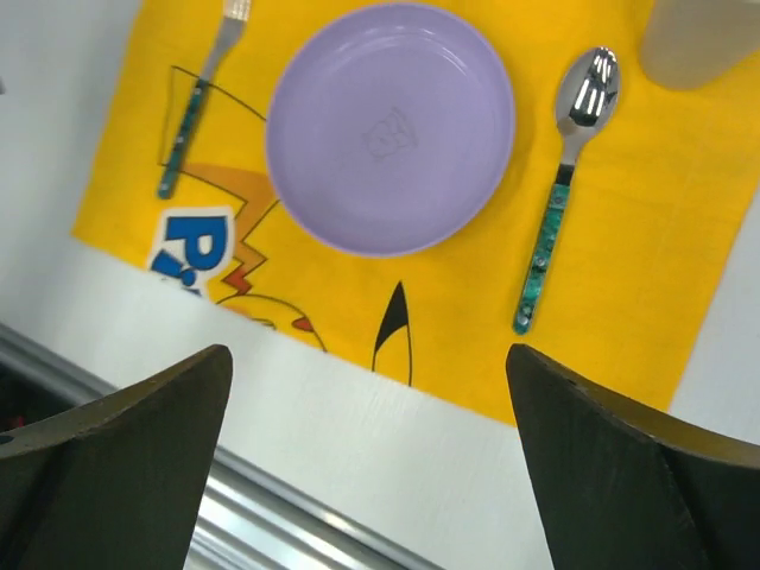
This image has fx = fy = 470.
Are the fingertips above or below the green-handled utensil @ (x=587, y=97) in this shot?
below
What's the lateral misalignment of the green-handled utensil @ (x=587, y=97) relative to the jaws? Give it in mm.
right 159
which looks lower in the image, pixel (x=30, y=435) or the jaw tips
pixel (x=30, y=435)
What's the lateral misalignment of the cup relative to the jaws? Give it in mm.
right 189
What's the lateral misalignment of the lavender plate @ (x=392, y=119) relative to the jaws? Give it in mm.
right 15
